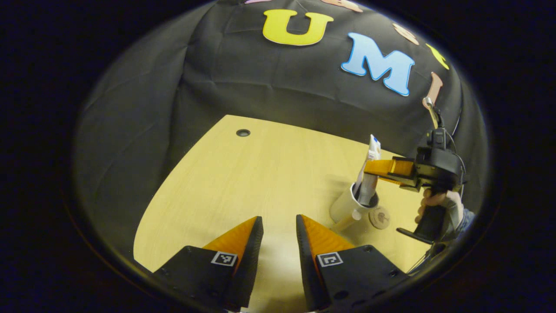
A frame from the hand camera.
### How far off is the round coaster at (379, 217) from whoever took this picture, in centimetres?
I'd estimate 33.3 cm.

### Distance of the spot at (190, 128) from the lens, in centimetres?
I'd say 74.7 cm.

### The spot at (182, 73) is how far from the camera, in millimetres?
512 mm, roughly.

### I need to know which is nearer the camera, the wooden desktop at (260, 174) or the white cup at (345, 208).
The white cup, I think.

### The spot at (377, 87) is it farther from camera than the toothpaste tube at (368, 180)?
Yes.

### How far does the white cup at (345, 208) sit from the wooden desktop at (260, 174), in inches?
That's roughly 10.4 in.

